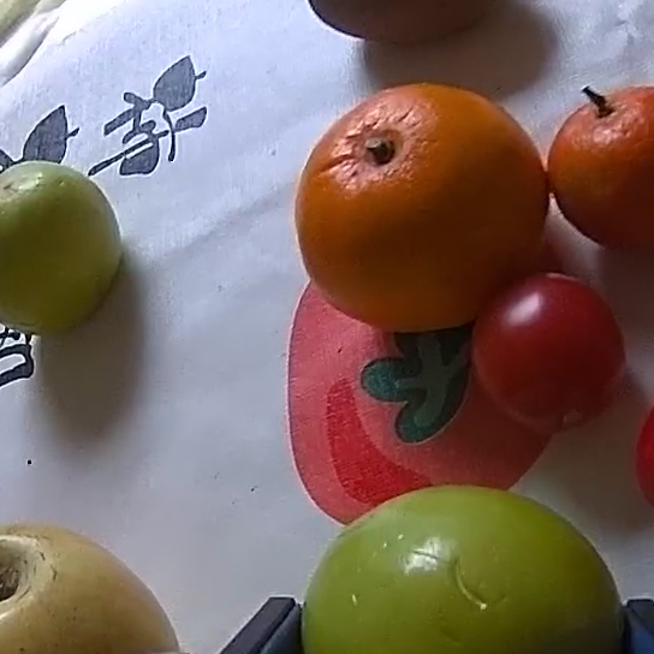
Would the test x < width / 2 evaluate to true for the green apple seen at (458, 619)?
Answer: no
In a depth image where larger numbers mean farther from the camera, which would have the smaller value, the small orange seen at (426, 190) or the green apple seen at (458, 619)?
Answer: the green apple
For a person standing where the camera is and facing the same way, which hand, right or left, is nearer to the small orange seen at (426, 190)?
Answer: right
